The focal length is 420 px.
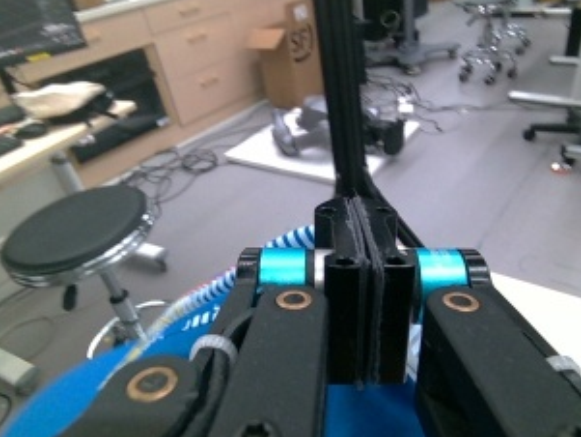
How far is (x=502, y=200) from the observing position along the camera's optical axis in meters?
1.65

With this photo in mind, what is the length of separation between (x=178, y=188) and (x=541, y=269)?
168.4 cm

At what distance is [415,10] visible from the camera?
355.4 centimetres

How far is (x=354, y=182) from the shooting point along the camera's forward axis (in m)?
1.30

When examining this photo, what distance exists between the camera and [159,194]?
219.0 cm

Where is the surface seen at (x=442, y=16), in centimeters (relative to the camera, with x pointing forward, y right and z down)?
(424.2, 158.7, -209.7)

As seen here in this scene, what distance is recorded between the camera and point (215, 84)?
9.143 feet

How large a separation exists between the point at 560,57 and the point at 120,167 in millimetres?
2968

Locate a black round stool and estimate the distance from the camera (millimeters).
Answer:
(76, 238), 891 millimeters

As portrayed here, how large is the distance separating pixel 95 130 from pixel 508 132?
6.280 feet

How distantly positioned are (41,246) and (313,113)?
152.2cm

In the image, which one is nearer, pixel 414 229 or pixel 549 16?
pixel 414 229

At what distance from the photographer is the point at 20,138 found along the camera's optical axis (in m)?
1.24

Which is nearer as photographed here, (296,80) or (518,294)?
(518,294)

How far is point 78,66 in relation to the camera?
2175mm

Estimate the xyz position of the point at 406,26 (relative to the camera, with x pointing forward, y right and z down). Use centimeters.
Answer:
(335.8, 94.9, -157.1)

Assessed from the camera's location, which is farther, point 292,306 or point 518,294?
point 518,294

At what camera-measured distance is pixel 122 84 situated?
92.91 inches

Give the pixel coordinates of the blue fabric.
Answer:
[192, 331]
